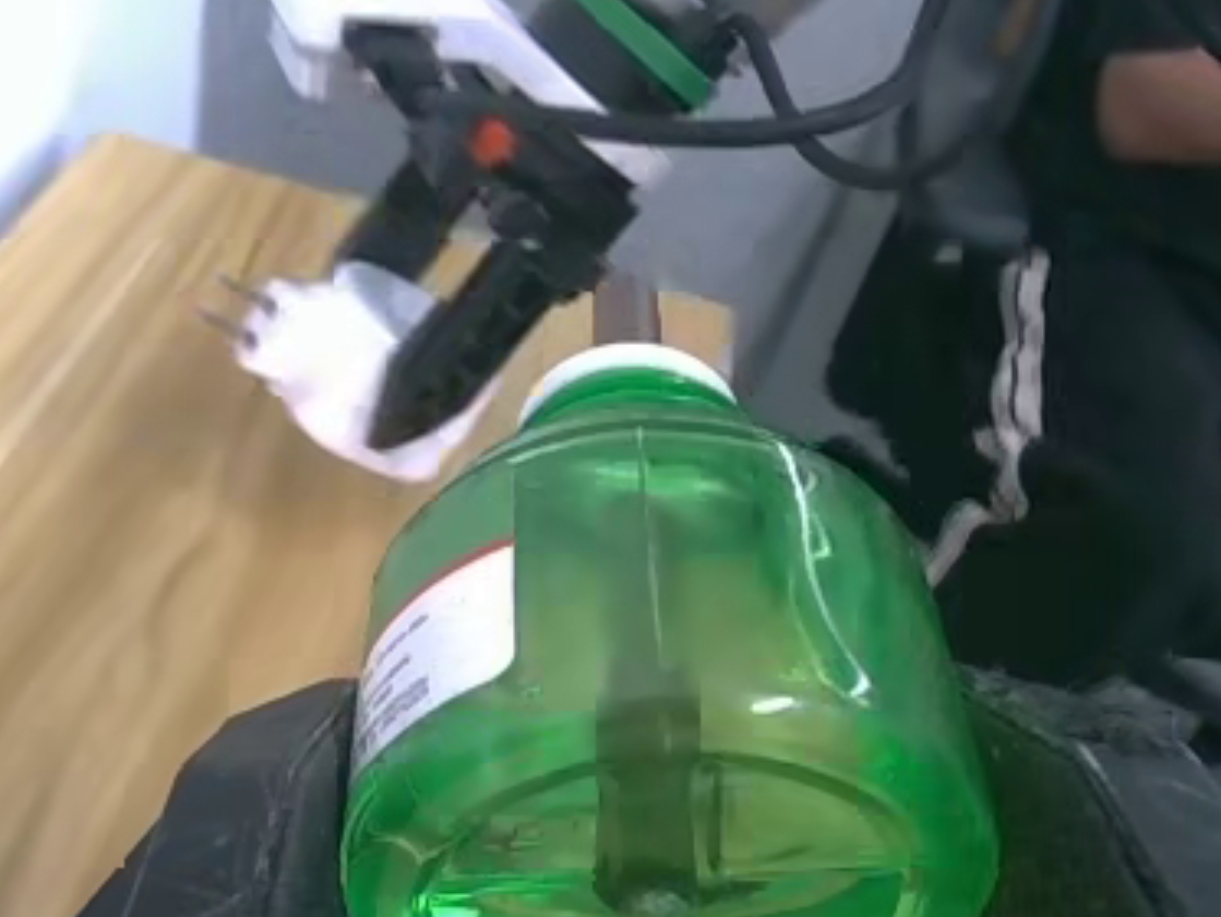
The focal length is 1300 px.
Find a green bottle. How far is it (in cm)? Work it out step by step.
Position in the image: (669, 794)
Edges: (361, 695), (957, 695)
Size in pixels = 957 - 361 = 596 px
Physical size ~ 3.9 cm
Depth = focal length * physical size / size in pixels = 1300 * 3.9 / 596 = 8.5 cm
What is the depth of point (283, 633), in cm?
38.9
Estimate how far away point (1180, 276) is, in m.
0.937
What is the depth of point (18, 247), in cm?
48.0
